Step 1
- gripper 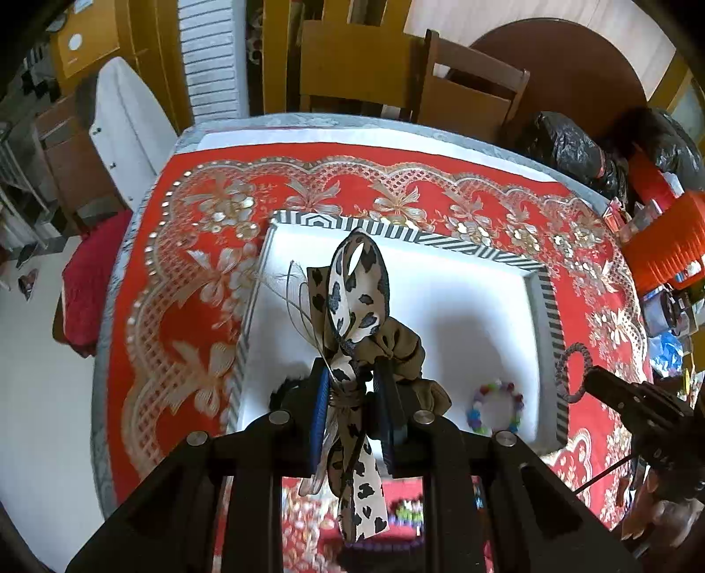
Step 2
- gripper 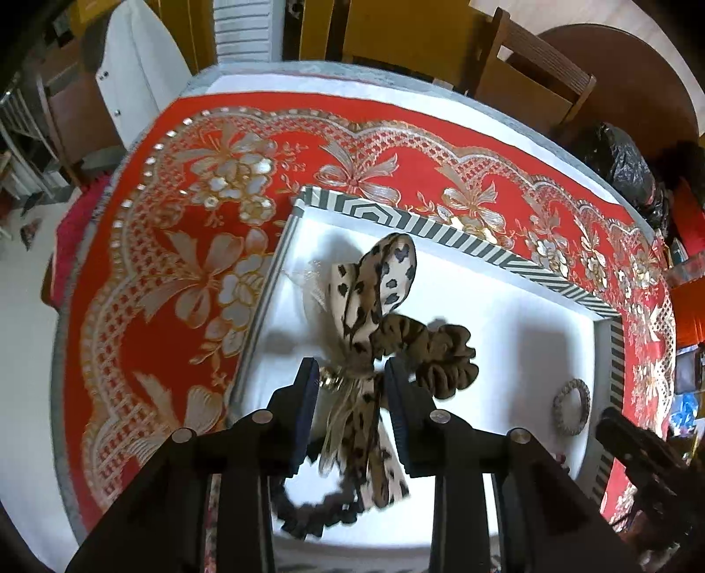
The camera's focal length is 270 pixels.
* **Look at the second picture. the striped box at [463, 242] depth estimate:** 0.168 m
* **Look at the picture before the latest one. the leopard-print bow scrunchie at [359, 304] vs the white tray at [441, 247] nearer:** The leopard-print bow scrunchie
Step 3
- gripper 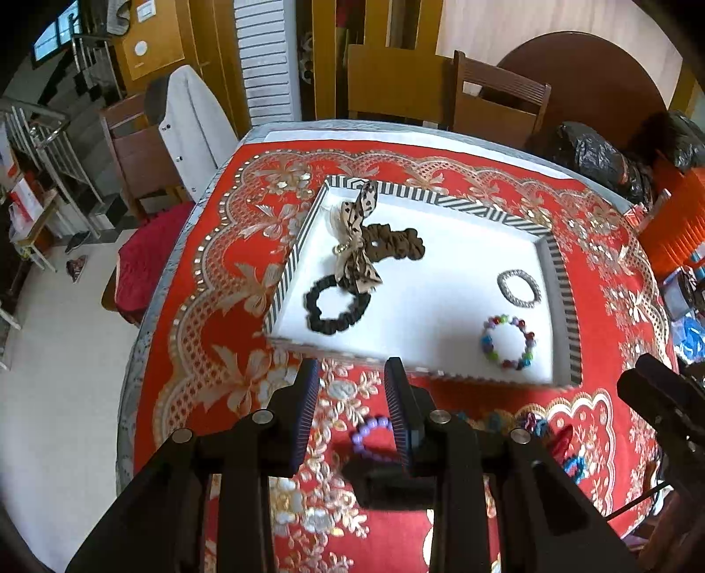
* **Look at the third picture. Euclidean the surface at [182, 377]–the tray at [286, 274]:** 0.157 m
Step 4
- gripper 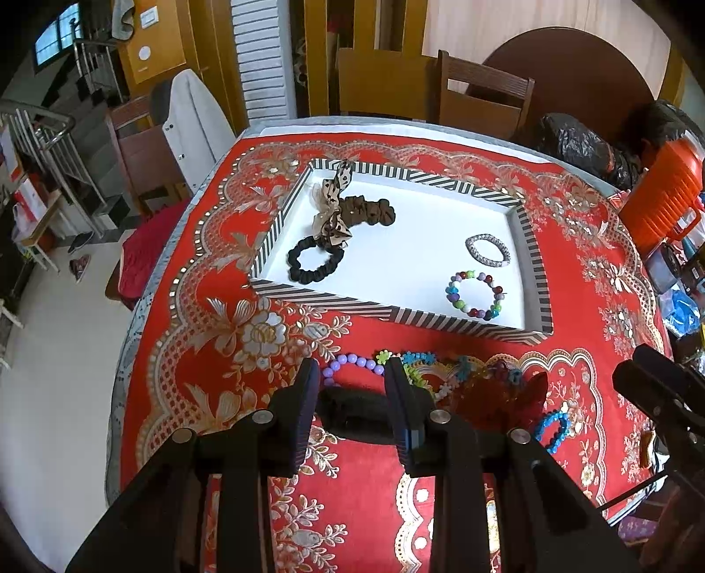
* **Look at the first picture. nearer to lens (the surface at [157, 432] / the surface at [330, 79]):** The surface at [157, 432]
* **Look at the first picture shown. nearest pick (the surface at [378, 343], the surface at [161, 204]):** The surface at [378, 343]
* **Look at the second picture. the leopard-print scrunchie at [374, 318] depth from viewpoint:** 0.135 m
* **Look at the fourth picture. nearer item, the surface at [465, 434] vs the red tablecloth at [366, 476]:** The surface at [465, 434]
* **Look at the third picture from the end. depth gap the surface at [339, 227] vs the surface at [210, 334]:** 0.030 m
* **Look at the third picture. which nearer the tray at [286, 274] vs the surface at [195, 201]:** The tray at [286, 274]
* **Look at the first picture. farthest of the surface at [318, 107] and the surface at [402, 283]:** The surface at [318, 107]
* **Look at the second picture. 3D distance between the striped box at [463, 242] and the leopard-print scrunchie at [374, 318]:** 0.085 m
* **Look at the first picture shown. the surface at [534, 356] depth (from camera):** 0.266 m
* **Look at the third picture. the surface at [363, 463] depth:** 0.200 m
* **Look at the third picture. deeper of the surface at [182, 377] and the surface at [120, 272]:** The surface at [120, 272]
